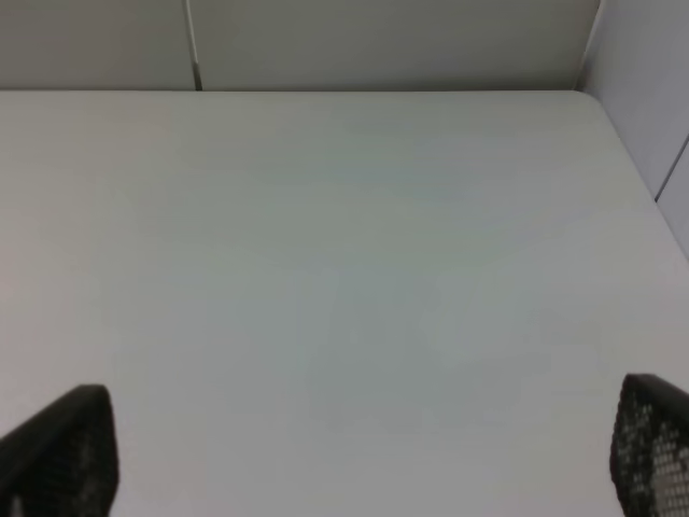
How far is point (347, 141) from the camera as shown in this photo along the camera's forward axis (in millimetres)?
597

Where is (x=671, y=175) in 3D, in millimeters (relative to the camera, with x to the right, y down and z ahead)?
(258, -69, 530)

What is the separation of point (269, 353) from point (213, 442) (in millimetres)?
69

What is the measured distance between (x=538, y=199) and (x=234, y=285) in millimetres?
263

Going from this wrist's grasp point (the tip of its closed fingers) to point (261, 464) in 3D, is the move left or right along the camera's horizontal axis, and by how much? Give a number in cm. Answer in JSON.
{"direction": "left", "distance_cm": 5.4}

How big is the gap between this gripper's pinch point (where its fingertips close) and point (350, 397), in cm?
30.2

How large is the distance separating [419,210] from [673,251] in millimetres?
199

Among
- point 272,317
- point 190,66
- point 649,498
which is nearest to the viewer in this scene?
point 649,498

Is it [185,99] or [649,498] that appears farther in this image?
[185,99]

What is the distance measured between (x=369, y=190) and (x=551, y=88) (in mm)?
253

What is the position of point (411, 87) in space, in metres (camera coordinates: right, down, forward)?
(0.063, -0.173, 0.660)

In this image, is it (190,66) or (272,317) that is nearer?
(272,317)

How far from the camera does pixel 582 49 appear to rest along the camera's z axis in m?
0.641

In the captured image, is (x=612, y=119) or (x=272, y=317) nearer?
(x=272, y=317)

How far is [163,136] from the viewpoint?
0.592 meters

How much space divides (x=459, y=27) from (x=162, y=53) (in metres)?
0.276

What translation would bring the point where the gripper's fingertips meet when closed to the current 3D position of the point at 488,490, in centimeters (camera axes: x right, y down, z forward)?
(7.7, 10.1, 25.6)

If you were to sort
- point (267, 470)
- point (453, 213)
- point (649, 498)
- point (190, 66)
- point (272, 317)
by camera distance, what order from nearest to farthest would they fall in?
point (649, 498) < point (267, 470) < point (272, 317) < point (453, 213) < point (190, 66)

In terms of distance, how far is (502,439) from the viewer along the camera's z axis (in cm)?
39.8

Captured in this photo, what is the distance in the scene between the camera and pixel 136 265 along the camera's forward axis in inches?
19.18

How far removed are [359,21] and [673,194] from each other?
308 mm

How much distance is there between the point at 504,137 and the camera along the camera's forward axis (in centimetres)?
60.9

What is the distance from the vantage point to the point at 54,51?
60.5 centimetres

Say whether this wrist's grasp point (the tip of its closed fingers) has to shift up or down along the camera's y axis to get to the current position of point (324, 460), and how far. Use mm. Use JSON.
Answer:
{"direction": "down", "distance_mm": 88}

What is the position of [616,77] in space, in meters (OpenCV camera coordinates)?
(0.245, -0.169, 0.608)

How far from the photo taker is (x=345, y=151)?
0.587 m

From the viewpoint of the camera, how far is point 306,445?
39.5 cm
